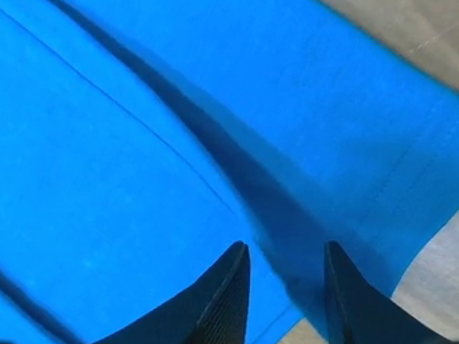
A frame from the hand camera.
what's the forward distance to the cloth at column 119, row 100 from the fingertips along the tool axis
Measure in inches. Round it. 2
